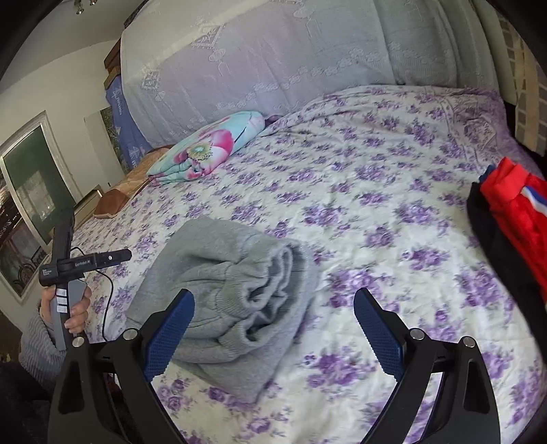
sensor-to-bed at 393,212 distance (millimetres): 300
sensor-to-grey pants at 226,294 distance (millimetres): 175
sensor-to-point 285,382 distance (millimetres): 165
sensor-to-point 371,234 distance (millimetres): 280
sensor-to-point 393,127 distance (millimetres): 498
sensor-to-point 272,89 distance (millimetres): 746
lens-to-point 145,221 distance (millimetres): 558
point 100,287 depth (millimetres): 353
